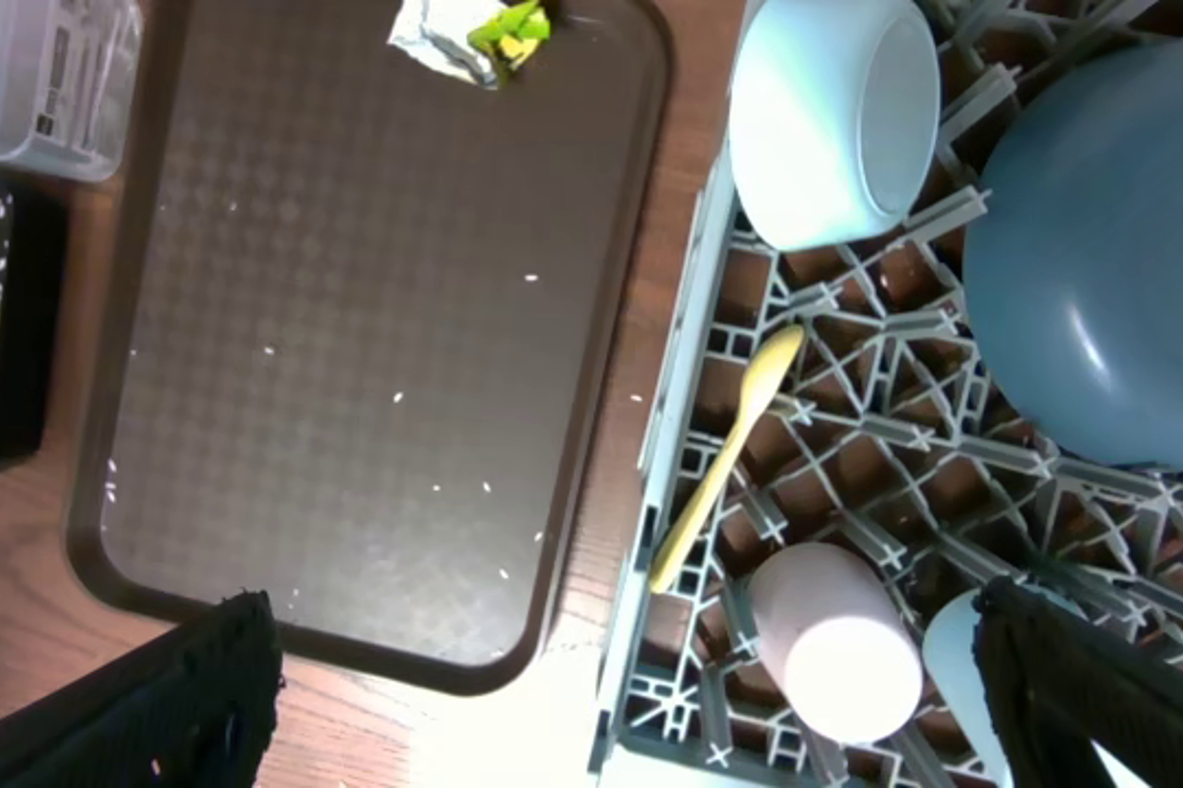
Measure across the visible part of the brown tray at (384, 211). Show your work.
True span ~ 34.8 cm
Edges: (284, 633), (407, 59)
Apparent span = sqrt((407 - 284)**2 + (633 - 59)**2) = 587 px
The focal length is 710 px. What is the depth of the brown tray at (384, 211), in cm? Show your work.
Distance from the camera = focal length * true span / apparent span = 710 * 34.8 / 587 = 42.1 cm
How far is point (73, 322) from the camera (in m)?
0.430
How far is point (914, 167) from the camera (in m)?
0.319
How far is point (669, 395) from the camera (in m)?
0.308
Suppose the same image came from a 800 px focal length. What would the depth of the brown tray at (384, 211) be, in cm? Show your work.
Distance from the camera = focal length * true span / apparent span = 800 * 34.8 / 587 = 47.4 cm
